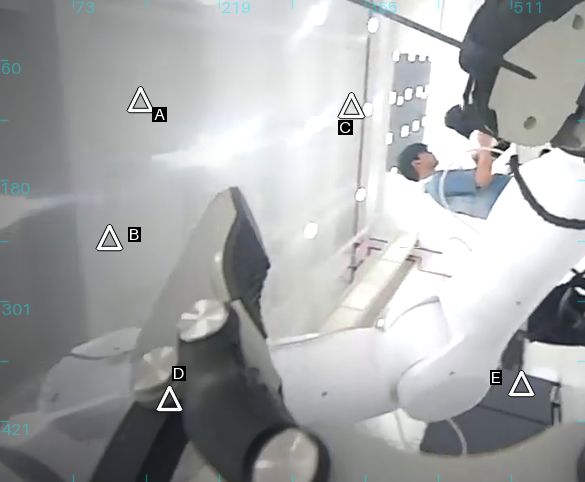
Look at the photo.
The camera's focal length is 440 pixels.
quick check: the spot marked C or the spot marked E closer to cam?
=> the spot marked E
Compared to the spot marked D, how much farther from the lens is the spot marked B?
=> roughly 5.32 m
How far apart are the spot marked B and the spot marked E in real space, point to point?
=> roughly 4.52 m
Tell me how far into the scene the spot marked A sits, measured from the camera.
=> roughly 5.15 m
